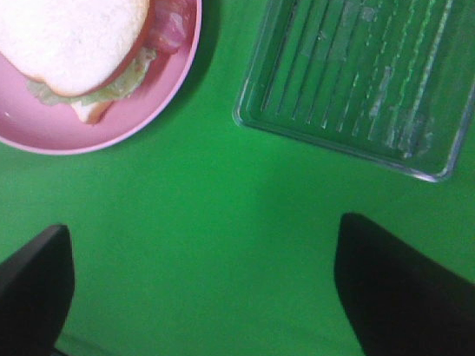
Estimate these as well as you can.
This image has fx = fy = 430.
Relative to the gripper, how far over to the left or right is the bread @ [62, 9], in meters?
left: 0.083 m
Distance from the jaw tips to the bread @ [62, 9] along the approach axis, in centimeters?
~19.4 cm
